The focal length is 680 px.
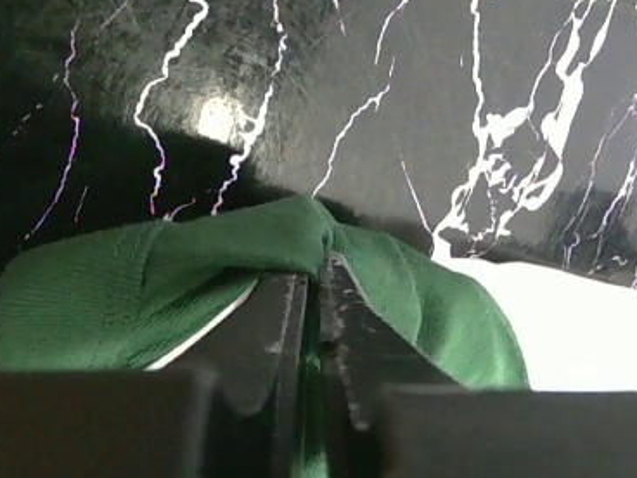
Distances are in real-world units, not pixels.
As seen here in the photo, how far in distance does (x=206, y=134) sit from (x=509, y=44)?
0.325 feet

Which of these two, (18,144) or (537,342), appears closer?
(18,144)

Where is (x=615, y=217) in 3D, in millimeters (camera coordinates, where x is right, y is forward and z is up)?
(122, 277, 9)

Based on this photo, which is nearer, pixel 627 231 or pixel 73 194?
pixel 73 194

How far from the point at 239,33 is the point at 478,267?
0.414 feet

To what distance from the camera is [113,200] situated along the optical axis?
0.140 metres

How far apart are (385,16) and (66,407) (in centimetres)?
14.2

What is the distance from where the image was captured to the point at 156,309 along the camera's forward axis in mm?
128

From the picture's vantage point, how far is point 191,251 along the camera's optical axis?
0.130 m

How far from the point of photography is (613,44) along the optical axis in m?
0.225

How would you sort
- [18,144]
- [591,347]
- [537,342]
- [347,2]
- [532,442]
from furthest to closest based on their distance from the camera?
1. [591,347]
2. [537,342]
3. [347,2]
4. [18,144]
5. [532,442]

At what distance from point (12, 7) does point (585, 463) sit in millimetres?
115

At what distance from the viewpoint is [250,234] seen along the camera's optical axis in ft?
0.445

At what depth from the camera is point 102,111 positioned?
0.130 m

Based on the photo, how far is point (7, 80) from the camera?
0.386 ft

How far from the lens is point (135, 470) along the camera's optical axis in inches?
1.69

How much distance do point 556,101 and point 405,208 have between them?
0.224 feet

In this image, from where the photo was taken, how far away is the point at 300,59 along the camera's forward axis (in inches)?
5.99

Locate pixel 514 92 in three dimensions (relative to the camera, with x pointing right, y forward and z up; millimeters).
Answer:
(60, 203, 45)

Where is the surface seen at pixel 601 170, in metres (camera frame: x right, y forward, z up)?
(0.108, 0.254, 0.026)

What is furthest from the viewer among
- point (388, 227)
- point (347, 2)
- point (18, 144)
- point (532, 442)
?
point (388, 227)

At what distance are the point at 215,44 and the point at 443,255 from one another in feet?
0.358

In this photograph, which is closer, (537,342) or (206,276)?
(206,276)
